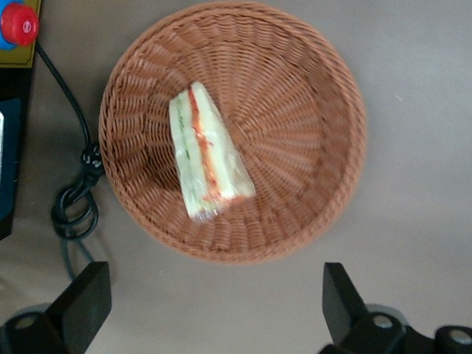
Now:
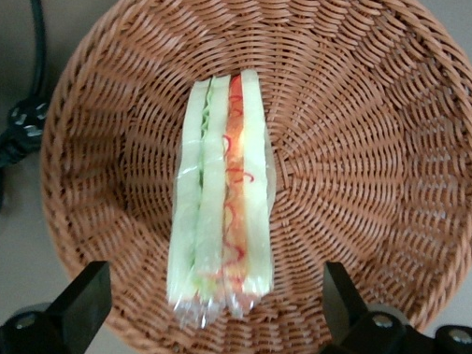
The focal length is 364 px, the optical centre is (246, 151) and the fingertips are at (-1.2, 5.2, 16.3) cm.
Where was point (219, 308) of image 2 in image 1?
[214, 211]
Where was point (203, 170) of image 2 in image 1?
[187, 149]
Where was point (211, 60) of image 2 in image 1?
[174, 83]
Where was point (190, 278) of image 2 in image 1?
[195, 202]
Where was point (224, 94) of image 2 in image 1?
[187, 102]
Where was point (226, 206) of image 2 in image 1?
[202, 163]
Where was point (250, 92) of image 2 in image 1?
[200, 96]
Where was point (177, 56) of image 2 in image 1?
[155, 89]
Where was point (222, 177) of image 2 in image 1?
[197, 149]
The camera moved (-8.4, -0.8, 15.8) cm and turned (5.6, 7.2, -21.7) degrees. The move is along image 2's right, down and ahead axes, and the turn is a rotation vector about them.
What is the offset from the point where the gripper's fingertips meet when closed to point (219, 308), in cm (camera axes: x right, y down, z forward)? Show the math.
Same point in image 1: (214, 211)
Lens distortion: small
With the camera's turn undone = (214, 211) rotated by (-5.6, -7.2, 21.7) degrees = (139, 224)
Disparity in y = 224 - 308 = -84 px
Pixels from centre = 224 - 151 = 73 px
Depth = (focal length × move down - pixels from centre × move ahead) / disparity = (364 × (-0.8) - 73 × 15.8) / (-84) = (-291.2 - 1153.4) / (-84) = -1444.6 / (-84) = 17.2 cm
Right of the camera = (x - centre x) × depth / focal length = (219 - 246) × 17.2 / 364 = -1.3 cm
Down from the camera = (y - centre y) × depth / focal length = (308 - 151) × 17.2 / 364 = 7.4 cm
Offset = (right, down, depth) - fingertips = (-1.3, 7.4, 17.2) - (-1.2, 5.2, 16.3) = (-0.1, 2.2, 0.9) cm
Is that point where the fingertips would close? no
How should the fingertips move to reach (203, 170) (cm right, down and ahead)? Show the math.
Same point in image 1: (187, 149)
Lens distortion: small
With the camera's turn undone = (187, 149) rotated by (-5.6, -7.2, 21.7) degrees = (138, 153)
Disparity in x = 138 - 203 = -65 px
Pixels from centre = 138 - 246 = -108 px
Depth = (focal length × move right - pixels from centre × move ahead) / disparity = (364 × (-8.4) - (-108) × 15.8) / (-65) = (-3057.6 - (-1706.4)) / (-65) = -1351.2 / (-65) = 20.8 cm
Right of the camera = (x - centre x) × depth / focal length = (203 - 246) × 20.8 / 364 = -2.5 cm
Down from the camera = (y - centre y) × depth / focal length = (170 - 151) × 20.8 / 364 = 1.1 cm
Offset = (right, down, depth) - fingertips = (-2.5, 1.1, 20.8) - (-1.2, 5.2, 16.3) = (-1.3, -4.1, 4.5) cm
Is that point where the fingertips would close? no
